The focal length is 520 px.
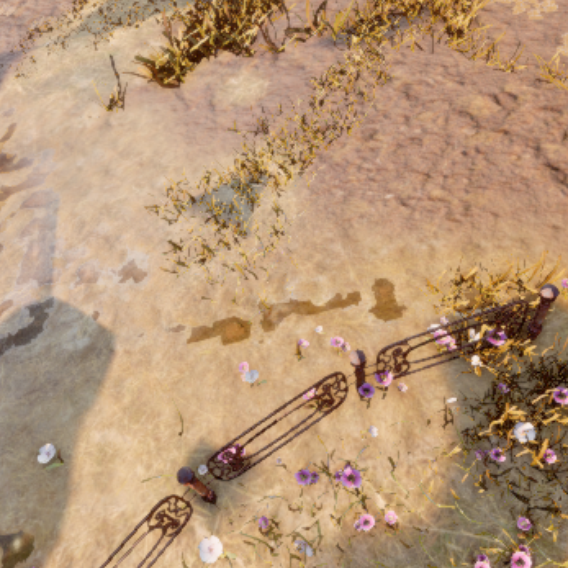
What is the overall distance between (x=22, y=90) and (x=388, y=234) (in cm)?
905

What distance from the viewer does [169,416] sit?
6308mm

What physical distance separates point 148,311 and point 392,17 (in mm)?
7380

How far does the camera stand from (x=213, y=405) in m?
6.27

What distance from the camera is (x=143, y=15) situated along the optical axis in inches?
468

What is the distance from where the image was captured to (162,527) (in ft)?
16.4

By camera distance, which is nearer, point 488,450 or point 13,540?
point 488,450

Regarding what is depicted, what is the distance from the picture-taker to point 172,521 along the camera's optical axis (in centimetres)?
514

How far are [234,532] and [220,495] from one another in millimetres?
410

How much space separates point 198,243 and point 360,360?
3.43 meters

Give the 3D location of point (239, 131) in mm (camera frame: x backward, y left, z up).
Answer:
(-8917, 781, 2626)

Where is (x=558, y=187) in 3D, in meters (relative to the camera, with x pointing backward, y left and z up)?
(-7.10, -3.62, 1.29)

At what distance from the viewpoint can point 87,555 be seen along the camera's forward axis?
5.53m

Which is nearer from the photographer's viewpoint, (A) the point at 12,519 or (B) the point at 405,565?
(B) the point at 405,565

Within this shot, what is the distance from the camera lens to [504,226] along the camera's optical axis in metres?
6.92

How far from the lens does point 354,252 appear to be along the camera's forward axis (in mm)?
7167

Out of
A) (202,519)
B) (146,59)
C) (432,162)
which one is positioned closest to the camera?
(202,519)

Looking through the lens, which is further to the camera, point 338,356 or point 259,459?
point 338,356

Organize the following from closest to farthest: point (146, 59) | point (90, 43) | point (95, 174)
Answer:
point (95, 174)
point (146, 59)
point (90, 43)

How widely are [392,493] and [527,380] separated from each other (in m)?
1.84

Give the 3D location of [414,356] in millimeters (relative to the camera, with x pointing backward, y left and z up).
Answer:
(-6146, -1492, -823)

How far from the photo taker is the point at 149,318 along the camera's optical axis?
7175 millimetres

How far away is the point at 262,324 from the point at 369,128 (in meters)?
3.81
